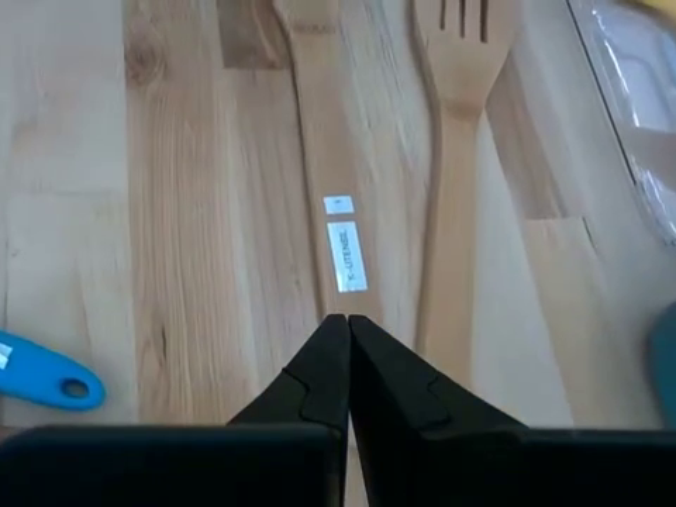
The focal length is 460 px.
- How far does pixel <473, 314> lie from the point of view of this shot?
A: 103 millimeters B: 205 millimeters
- B
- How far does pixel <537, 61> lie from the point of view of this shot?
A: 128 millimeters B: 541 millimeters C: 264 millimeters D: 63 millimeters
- C
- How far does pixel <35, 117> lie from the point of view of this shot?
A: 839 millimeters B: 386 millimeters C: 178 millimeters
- C
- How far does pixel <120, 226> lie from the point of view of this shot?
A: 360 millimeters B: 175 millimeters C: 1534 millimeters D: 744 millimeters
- B
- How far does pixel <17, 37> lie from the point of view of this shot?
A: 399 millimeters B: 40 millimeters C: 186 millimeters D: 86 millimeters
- C
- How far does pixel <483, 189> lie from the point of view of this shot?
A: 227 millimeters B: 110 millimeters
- A
